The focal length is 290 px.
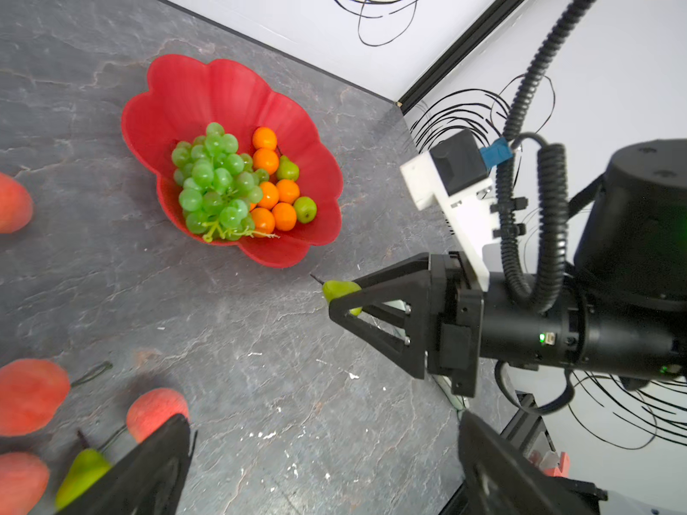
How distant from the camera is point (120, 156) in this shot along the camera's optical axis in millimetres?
277

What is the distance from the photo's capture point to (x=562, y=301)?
0.587ft

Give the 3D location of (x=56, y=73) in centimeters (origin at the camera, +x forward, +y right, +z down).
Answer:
(26.6, -28.1, -16.8)

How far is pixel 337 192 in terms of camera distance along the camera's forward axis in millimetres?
394

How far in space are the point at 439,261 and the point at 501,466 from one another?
0.508ft

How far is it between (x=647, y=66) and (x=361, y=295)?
65.1cm

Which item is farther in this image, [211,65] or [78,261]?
[211,65]

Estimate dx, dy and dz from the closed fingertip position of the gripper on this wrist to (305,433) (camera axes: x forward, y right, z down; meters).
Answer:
(0.207, -0.033, 0.122)

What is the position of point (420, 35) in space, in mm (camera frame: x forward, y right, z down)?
(641, 164, -448)

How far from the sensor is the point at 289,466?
0.278 meters

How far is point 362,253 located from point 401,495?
29.9cm

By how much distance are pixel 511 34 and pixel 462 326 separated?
0.728 metres

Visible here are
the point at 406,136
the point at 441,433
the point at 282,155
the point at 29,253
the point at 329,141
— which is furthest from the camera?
the point at 406,136

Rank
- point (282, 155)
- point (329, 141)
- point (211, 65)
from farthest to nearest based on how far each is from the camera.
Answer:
1. point (329, 141)
2. point (282, 155)
3. point (211, 65)

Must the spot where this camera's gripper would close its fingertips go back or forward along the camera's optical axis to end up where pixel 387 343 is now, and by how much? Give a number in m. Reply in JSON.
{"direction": "forward", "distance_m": 0.113}

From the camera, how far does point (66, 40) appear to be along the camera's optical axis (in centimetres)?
28.3

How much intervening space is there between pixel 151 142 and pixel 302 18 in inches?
15.88

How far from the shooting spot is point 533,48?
0.615 m

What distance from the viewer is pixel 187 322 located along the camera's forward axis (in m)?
0.264

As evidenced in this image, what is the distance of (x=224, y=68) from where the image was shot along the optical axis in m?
0.343

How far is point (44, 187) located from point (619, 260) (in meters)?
0.402

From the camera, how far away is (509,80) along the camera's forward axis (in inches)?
25.44

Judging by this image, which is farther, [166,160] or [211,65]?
[211,65]

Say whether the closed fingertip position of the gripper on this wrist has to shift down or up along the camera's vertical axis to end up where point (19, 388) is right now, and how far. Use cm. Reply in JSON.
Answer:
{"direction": "down", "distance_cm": 2.1}

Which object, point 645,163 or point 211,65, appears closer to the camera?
point 645,163

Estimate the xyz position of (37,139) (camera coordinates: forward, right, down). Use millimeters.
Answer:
(238, -270, -97)

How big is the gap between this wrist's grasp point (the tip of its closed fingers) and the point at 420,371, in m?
0.117
